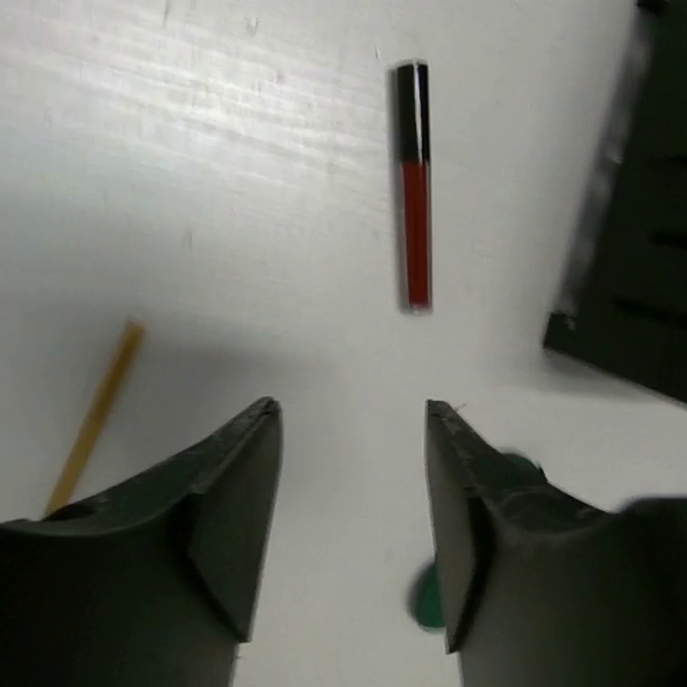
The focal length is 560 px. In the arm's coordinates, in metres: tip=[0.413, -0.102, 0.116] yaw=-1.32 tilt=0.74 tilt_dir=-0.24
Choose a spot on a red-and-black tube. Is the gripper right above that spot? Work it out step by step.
Red-and-black tube: pixel (408, 75)
Going straight down, the gripper lands at: (266, 333)
Error right in the image ≈ 0.059 m
Error up in the image ≈ 0.105 m
Image right, in the arm's axes = (cos(yaw), sin(yaw)) = (cos(-1.32), sin(-1.32)) = (0.248, -0.969)
Image up, in the arm's axes = (-sin(yaw), cos(yaw)) = (0.969, 0.248)
Move = error right · image right + error up · image up = 0.059 · (0.248, -0.969) + 0.105 · (0.969, 0.248) = (0.116, -0.031) m
Goal = tip + move = (0.413, -0.102) + (0.116, -0.031) = (0.529, -0.133) m
Length of the move = √(0.116² + (-0.031)²) = 0.120 m
Lined up (within 0.02 m)? 0.120 ≥ 0.02, so no
